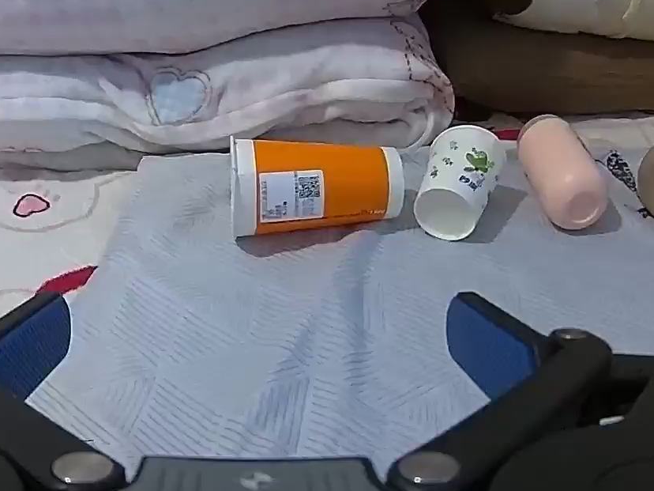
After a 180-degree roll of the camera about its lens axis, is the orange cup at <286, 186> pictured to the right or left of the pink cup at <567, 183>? right
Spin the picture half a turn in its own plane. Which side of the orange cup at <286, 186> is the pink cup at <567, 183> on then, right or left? left
